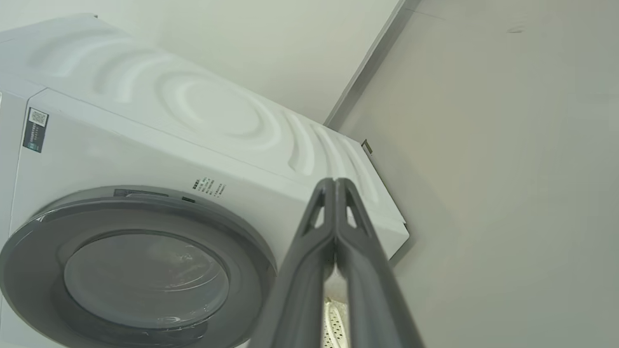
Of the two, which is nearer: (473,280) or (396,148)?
(473,280)

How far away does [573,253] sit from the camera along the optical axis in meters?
0.40

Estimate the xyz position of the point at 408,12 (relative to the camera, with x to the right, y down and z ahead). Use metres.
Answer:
(0.351, -0.576, 1.100)

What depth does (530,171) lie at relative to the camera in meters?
0.50

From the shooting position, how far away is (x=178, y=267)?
26.82 inches

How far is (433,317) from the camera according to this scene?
0.54 metres

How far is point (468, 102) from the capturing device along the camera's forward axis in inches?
27.04

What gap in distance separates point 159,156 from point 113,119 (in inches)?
3.45

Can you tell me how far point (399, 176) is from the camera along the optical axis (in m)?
0.79

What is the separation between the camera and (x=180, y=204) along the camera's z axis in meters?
0.51

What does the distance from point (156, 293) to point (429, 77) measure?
0.88 metres

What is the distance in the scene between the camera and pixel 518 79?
0.59 m

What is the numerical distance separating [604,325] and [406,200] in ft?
1.41

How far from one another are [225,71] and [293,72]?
22.6 cm

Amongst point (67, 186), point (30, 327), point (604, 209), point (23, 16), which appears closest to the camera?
point (604, 209)

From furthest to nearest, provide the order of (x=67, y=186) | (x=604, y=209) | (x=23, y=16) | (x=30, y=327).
(x=23, y=16) → (x=30, y=327) → (x=67, y=186) → (x=604, y=209)

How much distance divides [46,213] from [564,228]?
30.50 inches

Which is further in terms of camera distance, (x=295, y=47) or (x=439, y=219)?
(x=295, y=47)

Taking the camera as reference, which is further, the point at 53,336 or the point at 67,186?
the point at 53,336

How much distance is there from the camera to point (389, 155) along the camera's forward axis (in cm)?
86.1

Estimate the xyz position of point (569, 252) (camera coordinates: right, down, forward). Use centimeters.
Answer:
(36.5, 11.0, 40.8)

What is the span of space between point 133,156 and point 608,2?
0.82 m

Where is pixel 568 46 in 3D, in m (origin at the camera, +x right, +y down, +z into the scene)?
(0.465, -0.230, 0.529)
